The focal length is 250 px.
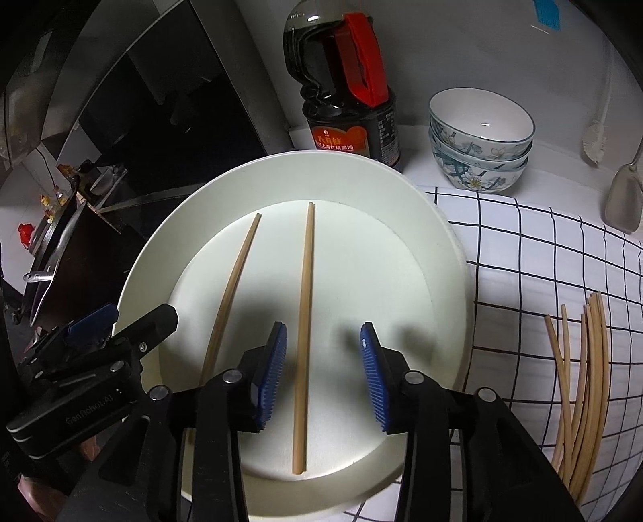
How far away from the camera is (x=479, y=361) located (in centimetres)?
16.0

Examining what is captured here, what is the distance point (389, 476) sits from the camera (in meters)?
0.080

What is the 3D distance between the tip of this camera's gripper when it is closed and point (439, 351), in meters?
0.075

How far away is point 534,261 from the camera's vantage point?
0.586ft

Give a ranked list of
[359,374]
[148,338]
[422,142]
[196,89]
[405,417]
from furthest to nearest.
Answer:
[422,142] > [196,89] > [359,374] > [148,338] > [405,417]

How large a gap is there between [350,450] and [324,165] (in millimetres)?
231

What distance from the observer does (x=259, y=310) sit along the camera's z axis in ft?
0.678

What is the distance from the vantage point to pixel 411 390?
0.235 ft

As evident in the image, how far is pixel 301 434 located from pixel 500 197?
29.1 centimetres

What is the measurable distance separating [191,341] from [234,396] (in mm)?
173

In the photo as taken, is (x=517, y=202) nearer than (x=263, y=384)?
No

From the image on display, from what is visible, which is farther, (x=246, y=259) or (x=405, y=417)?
(x=246, y=259)

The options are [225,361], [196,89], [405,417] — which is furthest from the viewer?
[196,89]

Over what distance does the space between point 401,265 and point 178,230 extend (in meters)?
0.230

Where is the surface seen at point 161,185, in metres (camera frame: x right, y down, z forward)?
(-0.345, -0.189, 0.421)

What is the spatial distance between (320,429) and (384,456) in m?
0.055

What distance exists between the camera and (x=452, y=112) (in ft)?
0.616

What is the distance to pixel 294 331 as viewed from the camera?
0.189 metres

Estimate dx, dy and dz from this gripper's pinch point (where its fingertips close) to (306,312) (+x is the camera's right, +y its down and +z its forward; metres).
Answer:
(-0.014, -0.006, 0.060)

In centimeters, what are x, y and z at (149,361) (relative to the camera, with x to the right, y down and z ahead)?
(-17.6, 8.9, 19.4)

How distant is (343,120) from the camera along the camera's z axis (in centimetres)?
20.4

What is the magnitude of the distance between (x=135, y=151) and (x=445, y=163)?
531 mm

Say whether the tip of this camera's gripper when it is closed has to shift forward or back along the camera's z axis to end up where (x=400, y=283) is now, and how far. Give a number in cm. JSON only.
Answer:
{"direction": "forward", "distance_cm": 5.7}

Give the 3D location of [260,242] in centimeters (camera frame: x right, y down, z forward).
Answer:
(-6.4, -3.2, 24.4)

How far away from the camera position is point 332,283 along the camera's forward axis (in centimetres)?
20.2

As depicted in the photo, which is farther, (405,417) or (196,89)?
(196,89)

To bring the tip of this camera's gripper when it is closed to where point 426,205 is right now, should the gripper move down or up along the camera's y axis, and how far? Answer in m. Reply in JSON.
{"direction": "up", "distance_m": 0.081}
